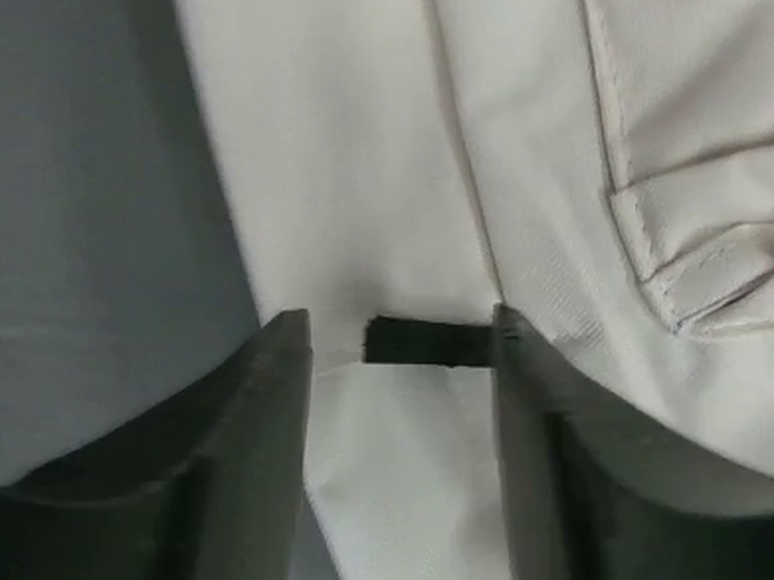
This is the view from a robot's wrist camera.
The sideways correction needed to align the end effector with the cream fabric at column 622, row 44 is 5cm to the right.
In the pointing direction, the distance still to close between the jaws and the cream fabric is 5cm.
